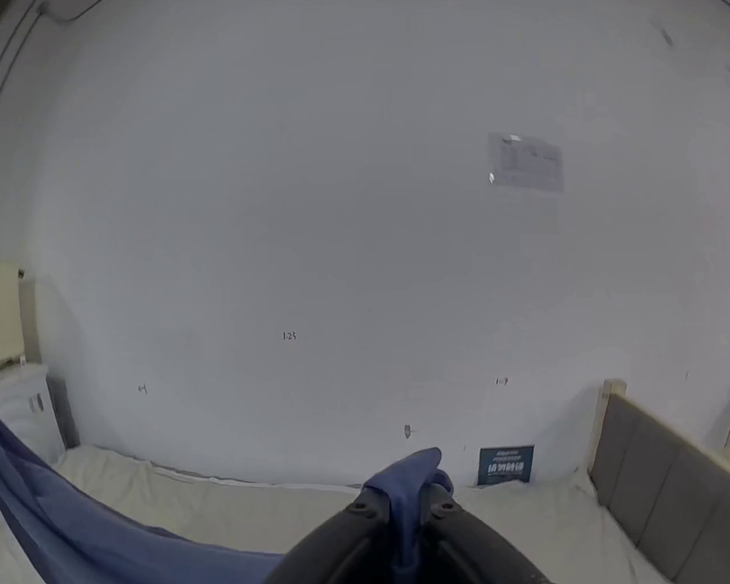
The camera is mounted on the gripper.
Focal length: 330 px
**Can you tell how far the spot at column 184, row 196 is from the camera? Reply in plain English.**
Seen from the camera, the spot at column 184, row 196 lies at a depth of 37.9 inches.

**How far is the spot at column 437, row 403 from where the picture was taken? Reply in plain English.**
The camera is separated from the spot at column 437, row 403 by 34.0 inches.

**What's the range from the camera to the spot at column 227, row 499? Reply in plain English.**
The spot at column 227, row 499 has a depth from the camera of 30.9 inches.

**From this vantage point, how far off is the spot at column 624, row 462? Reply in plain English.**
The distance between the lens and the spot at column 624, row 462 is 21.6 inches.

